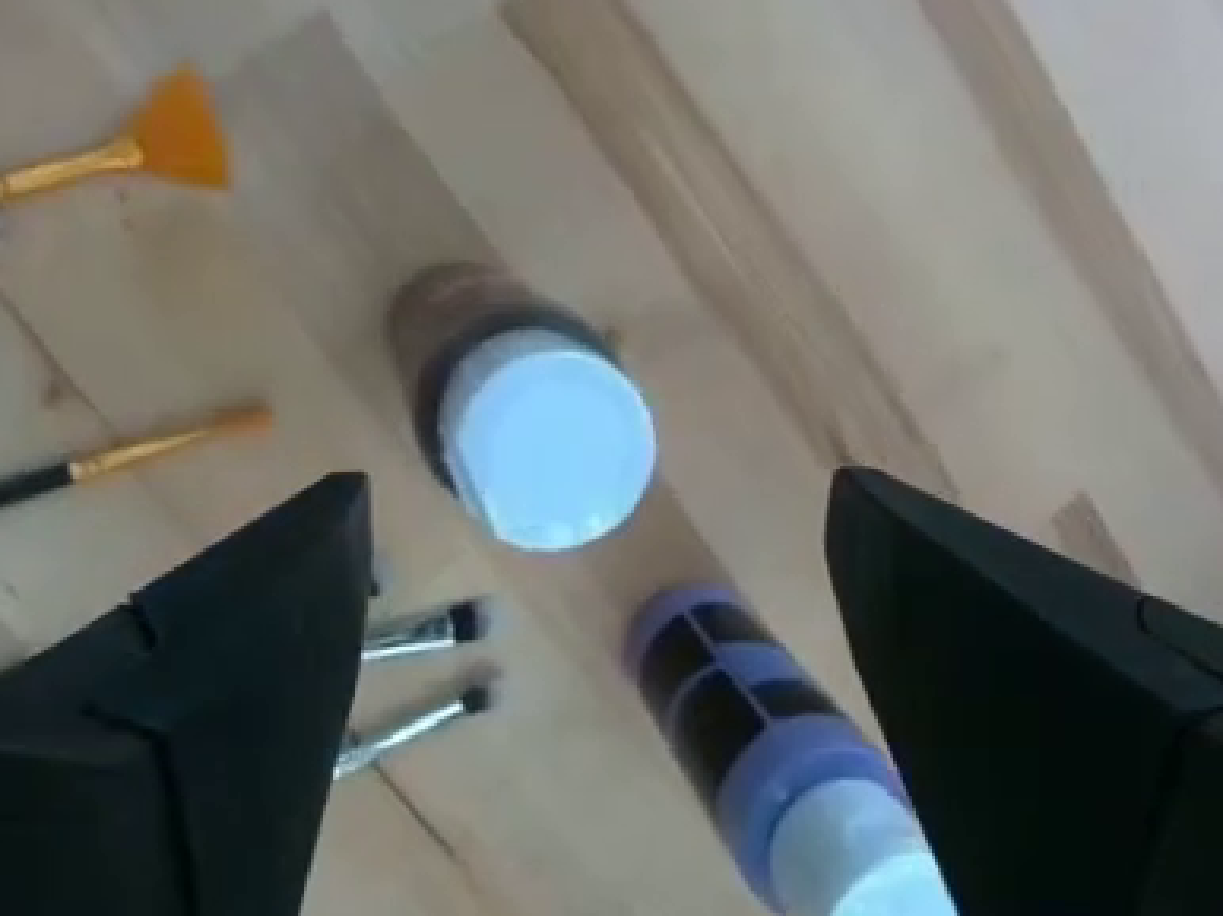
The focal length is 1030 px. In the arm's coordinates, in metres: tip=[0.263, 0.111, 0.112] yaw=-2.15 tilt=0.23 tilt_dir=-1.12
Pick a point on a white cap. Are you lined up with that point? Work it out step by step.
White cap: pixel (530, 432)
Spot straight below the gripper: (585, 459)
Error right in the picture ~ -0.007 m
Error up in the picture ~ 0.004 m
Picture right, in the arm's axes = (cos(yaw), sin(yaw)) = (cos(-2.15), sin(-2.15)) = (-0.547, -0.837)
Picture up, in the arm's axes = (-sin(yaw), cos(yaw)) = (0.837, -0.547)
Move = error right * picture right + error up * picture up = -0.007 * (-0.547, -0.837) + 0.004 * (0.837, -0.547) = (0.007, 0.004) m
Goal = tip + move = (0.263, 0.111) + (0.007, 0.004) = (0.270, 0.115) m
Distance to move = sqrt(0.007**2 + 0.004**2) = 0.008 m
Lined up (within 0.02 m)? 0.008 < 0.02, so yes
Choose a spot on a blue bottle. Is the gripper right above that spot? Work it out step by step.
Blue bottle: pixel (768, 730)
Spot straight below the gripper: (585, 459)
Error right in the picture ~ 0.042 m
Error up in the picture ~ -0.064 m
Picture right, in the arm's axes = (cos(yaw), sin(yaw)) = (cos(-2.15), sin(-2.15)) = (-0.547, -0.837)
Picture up, in the arm's axes = (-sin(yaw), cos(yaw)) = (0.837, -0.547)
Move = error right * picture right + error up * picture up = 0.042 * (-0.547, -0.837) + (-0.064) * (0.837, -0.547) = (-0.077, 0.000) m
Goal = tip + move = (0.263, 0.111) + (-0.077, 0.000) = (0.186, 0.111) m
Distance to move = sqrt((-0.077)**2 + 0.000**2) = 0.077 m
Lined up (within 0.02 m)? 0.077 >= 0.02, so no
